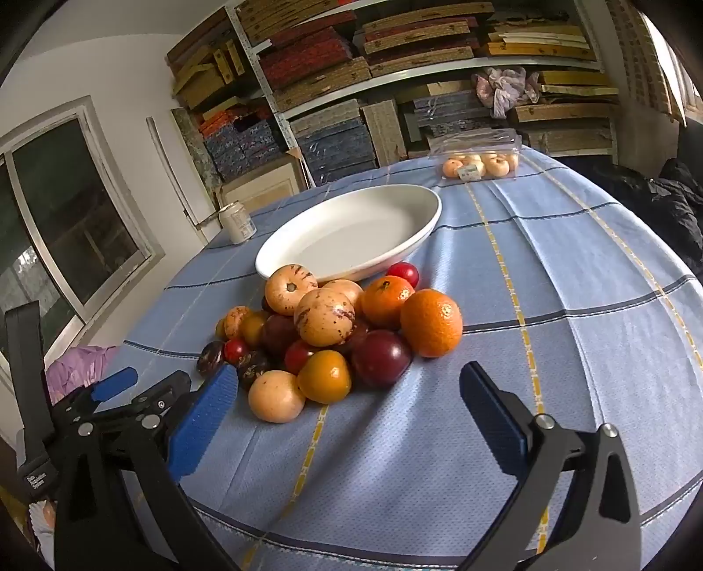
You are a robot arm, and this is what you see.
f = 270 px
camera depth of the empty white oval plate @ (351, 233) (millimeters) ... 391
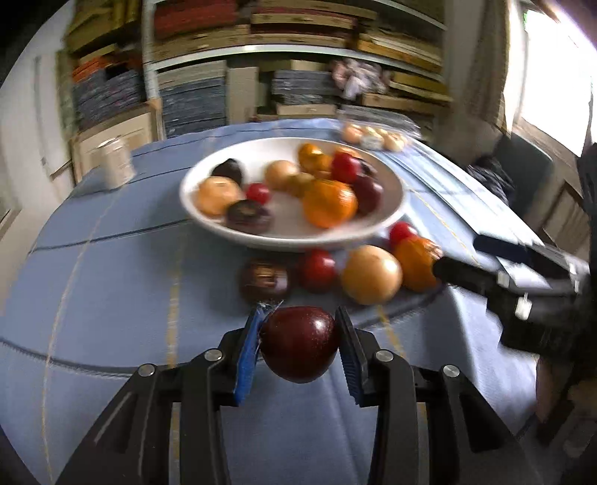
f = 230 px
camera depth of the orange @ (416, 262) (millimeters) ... 161
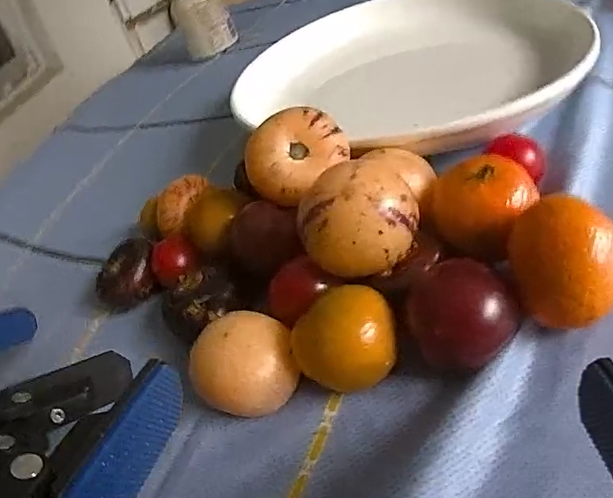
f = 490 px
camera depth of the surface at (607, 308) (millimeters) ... 138
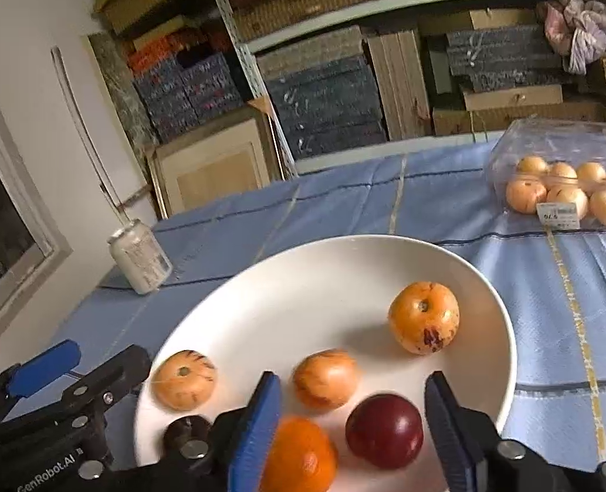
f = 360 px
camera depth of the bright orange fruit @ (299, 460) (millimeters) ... 144
